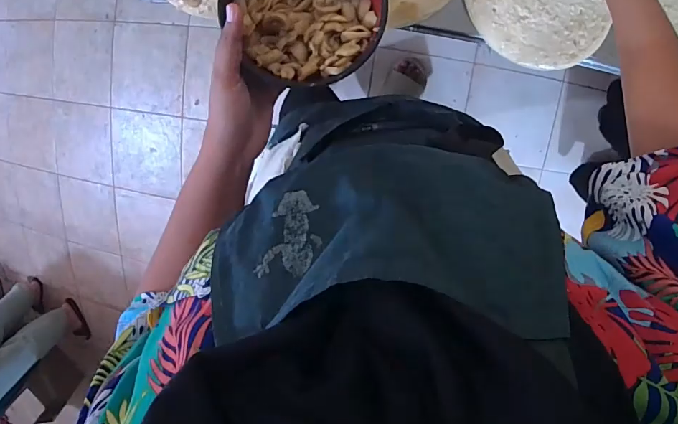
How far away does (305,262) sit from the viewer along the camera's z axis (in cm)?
23.1

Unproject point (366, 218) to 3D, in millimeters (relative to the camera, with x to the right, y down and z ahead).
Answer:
(15, 4, 235)

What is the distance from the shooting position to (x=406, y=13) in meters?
0.471

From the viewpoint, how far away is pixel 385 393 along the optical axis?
0.575 feet

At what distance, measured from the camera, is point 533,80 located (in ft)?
3.891

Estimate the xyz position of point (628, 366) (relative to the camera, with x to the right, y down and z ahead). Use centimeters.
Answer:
(12.2, 7.2, 15.4)

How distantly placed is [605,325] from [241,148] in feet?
0.979

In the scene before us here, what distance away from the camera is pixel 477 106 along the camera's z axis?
1238 millimetres

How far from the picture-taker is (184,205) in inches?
14.39

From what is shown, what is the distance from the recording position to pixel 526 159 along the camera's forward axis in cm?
129.5

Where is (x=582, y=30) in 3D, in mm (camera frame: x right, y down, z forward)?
(298, -221, 449)

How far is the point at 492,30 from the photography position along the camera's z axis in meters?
0.465

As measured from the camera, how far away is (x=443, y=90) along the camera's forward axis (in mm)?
1239
